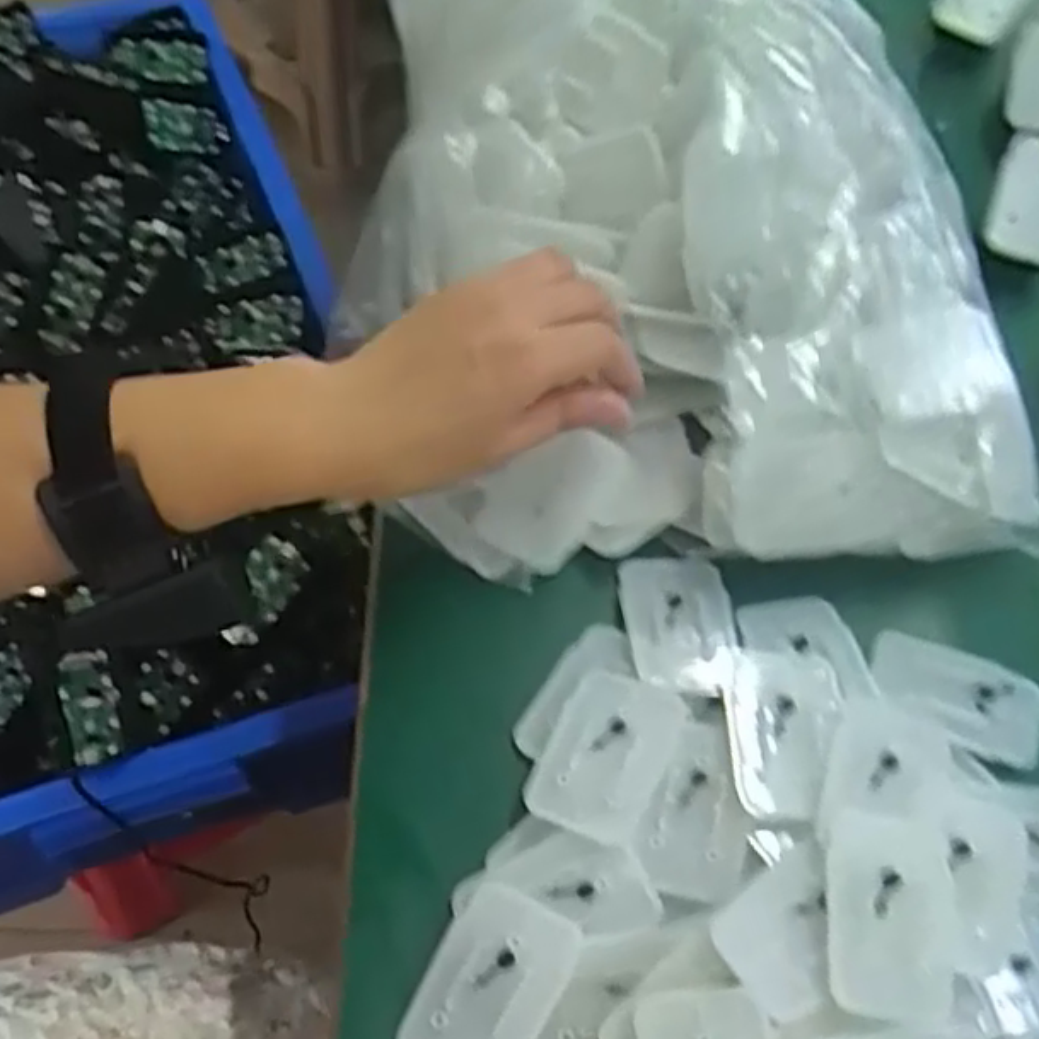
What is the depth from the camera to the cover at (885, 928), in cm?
35.8
